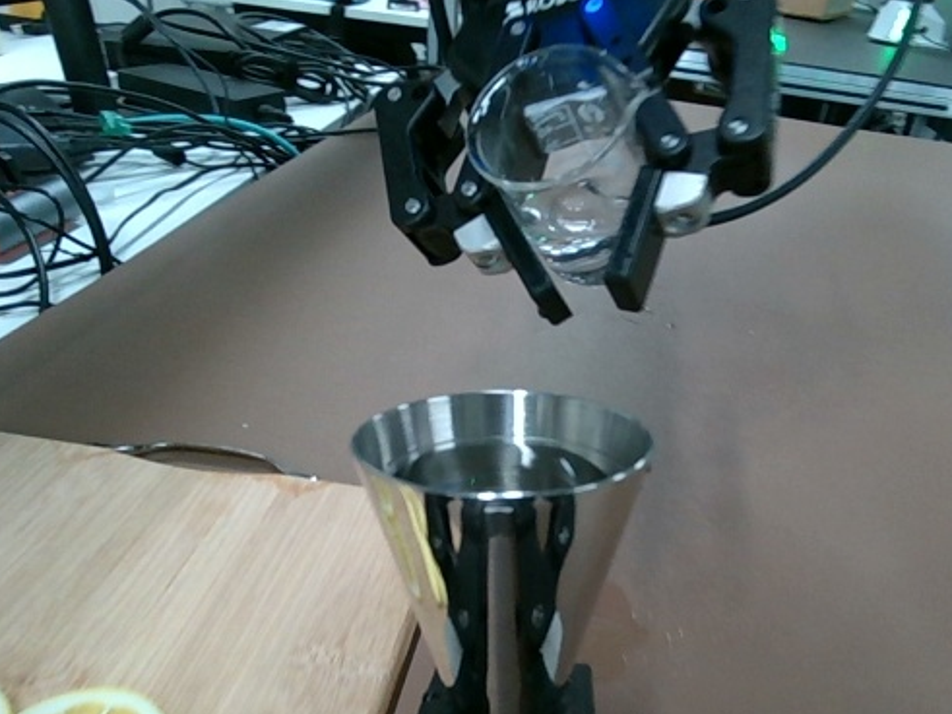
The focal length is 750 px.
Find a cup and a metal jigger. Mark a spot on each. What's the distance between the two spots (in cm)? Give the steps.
Cup: pixel (549, 125), depth ≈ 22.7 cm
Metal jigger: pixel (516, 550), depth ≈ 9.8 cm
Gap across the image ≈ 10.7 cm
Depth gap = 22.7 − 9.8 = 12.9 cm
Straight-line distance = √(gap across the image² + depth gap²) = √(10.7² + 12.9²) = 16.8 cm
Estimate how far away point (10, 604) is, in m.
0.266
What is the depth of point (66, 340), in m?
0.442
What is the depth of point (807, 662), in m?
0.304
